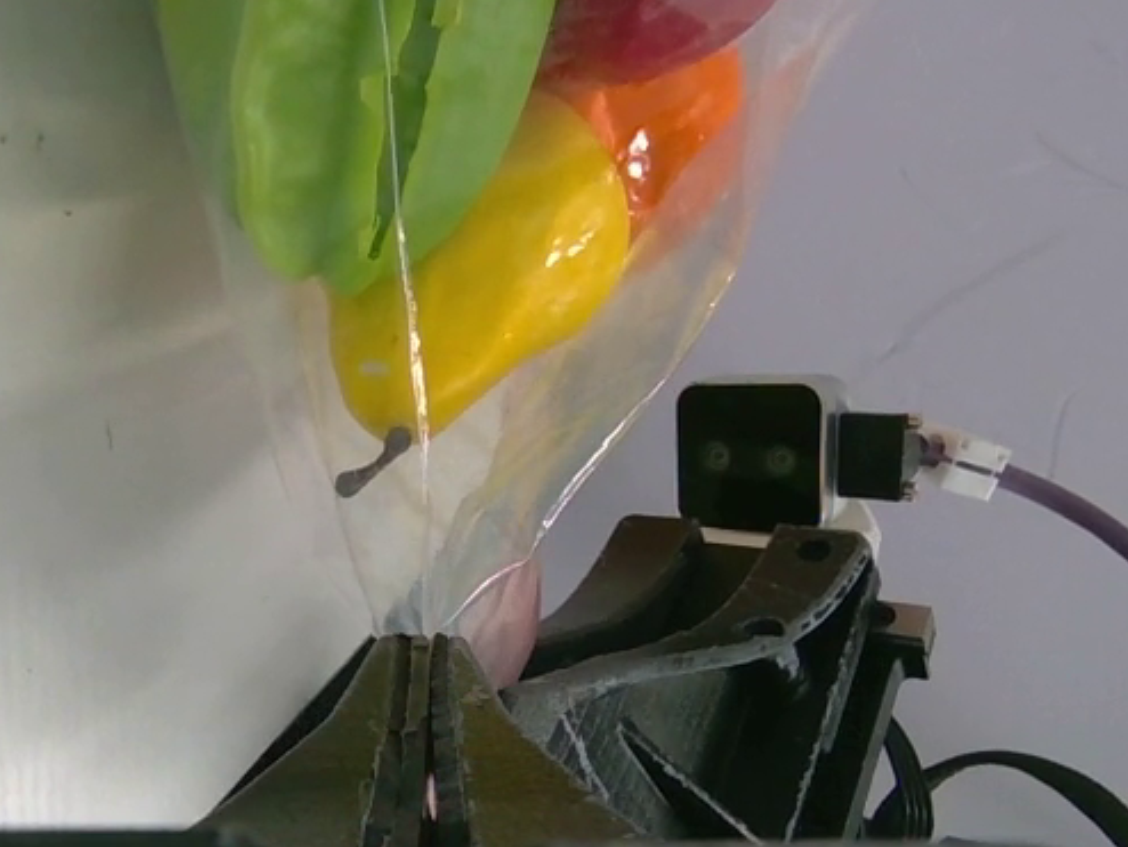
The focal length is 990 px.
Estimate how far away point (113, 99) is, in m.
0.20
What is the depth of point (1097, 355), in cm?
51.5
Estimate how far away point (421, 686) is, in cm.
11.5
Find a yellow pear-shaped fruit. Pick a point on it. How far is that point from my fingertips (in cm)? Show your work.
Where the fingertips would meet: at (426, 648), depth ≈ 14.9 cm
Yellow pear-shaped fruit: at (517, 277), depth ≈ 16.7 cm
Ahead = object depth − fingertip depth = 16.7 − 14.9 = 1.8 cm
Right of the fingertips ≈ 1.5 cm
Down from the fingertips ≈ -6.1 cm
Distance = √(ahead² + right² + down²) = √(1.8² + 1.5² + (-6.1)²) = 6.5 cm
